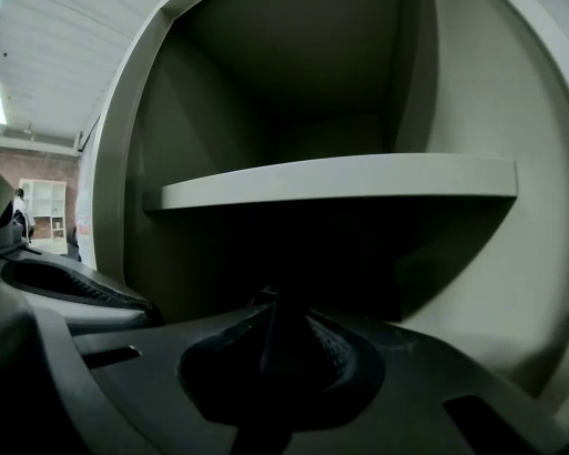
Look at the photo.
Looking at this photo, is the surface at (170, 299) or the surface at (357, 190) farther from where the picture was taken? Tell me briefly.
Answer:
I think the surface at (170, 299).
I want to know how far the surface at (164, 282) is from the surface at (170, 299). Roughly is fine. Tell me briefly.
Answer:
I get 1 in.
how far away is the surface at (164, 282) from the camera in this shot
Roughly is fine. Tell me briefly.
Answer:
7 in from the camera.
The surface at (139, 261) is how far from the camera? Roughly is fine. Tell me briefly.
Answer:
That's 6 in.
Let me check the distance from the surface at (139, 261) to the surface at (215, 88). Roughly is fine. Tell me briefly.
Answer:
Approximately 11 in.
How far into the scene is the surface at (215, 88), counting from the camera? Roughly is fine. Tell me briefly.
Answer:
The depth is 9 in.
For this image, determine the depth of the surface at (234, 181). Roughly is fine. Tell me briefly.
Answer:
Maybe 4 in.
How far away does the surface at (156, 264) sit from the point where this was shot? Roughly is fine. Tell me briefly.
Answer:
Somewhere near 6 in.
